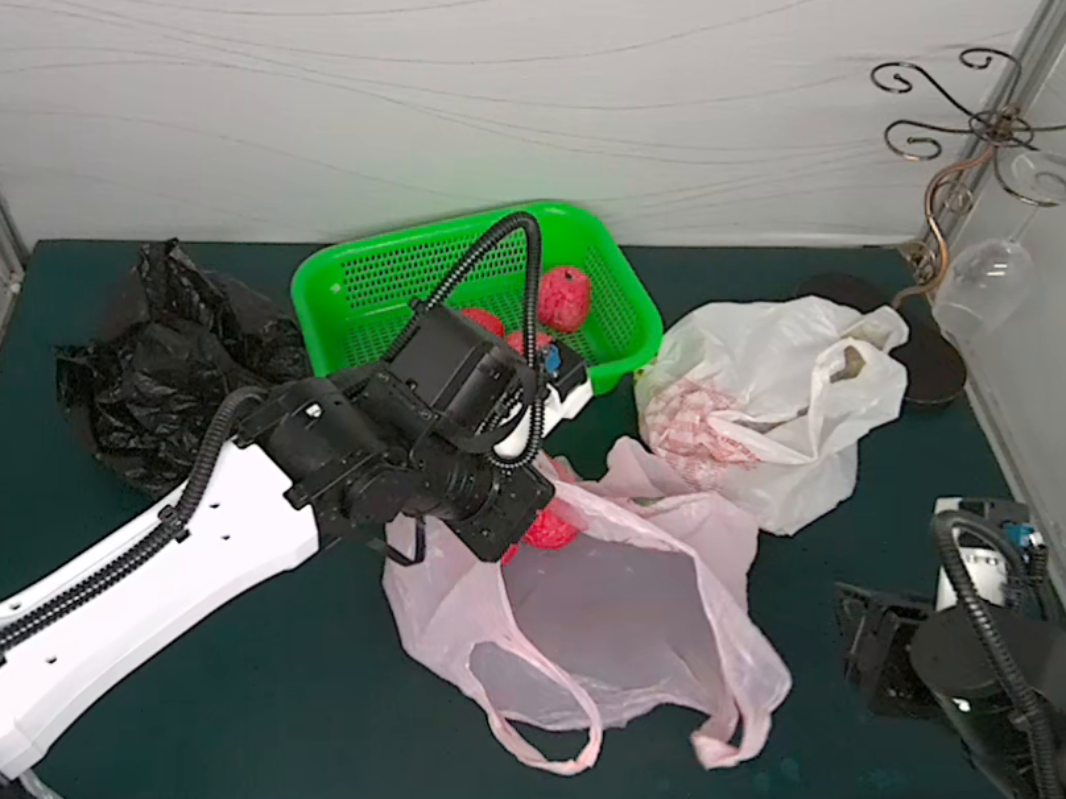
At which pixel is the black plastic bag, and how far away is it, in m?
(152, 384), 0.977 m
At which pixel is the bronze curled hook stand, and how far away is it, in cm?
(991, 106), 109.7 cm
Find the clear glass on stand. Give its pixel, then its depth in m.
(991, 276), 0.896 m
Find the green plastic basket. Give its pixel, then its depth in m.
(362, 294), 1.158 m
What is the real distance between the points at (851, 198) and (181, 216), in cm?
86.9
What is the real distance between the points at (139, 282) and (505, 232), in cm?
54.0
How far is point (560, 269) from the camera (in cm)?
114.1
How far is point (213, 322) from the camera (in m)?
0.999
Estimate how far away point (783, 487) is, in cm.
94.9
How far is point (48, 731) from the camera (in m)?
0.435
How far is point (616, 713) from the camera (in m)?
0.792
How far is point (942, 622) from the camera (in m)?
0.509
